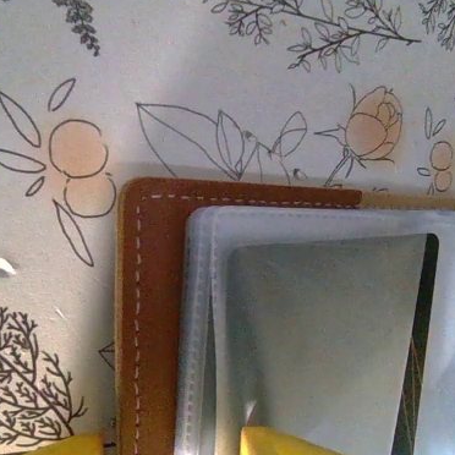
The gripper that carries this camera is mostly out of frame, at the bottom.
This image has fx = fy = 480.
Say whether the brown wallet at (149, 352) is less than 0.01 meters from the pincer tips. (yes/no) no
